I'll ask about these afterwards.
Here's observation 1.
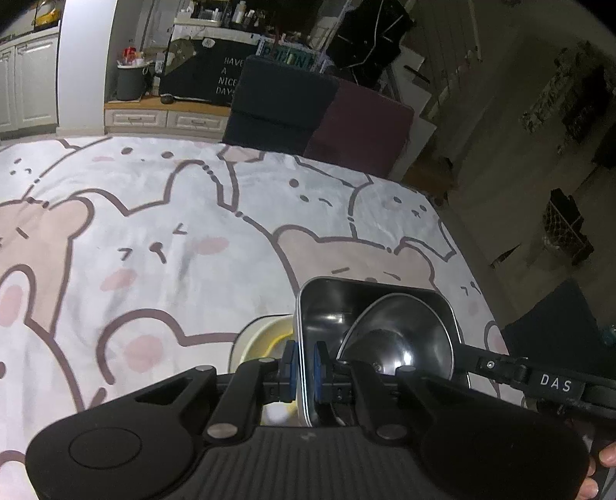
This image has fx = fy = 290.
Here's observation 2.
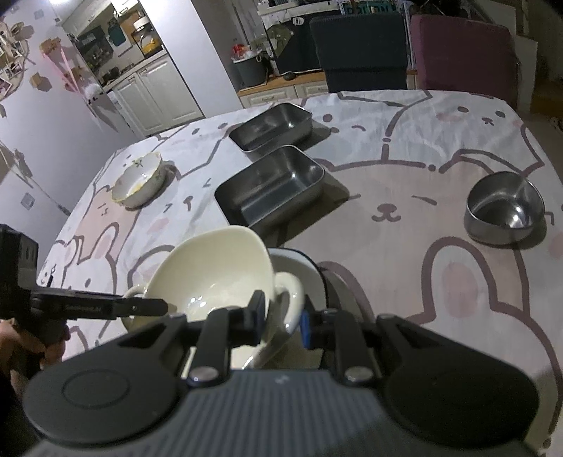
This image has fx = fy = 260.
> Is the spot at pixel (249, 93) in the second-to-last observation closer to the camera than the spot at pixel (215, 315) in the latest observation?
no
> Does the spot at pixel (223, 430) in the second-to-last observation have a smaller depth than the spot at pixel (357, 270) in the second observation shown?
yes
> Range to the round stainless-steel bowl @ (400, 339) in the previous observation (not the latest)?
7.6 inches
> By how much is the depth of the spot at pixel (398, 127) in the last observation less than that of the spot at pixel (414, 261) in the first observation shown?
6.1 inches
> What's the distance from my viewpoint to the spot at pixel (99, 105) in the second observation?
36.5 inches
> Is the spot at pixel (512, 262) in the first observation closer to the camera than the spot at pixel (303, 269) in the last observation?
no
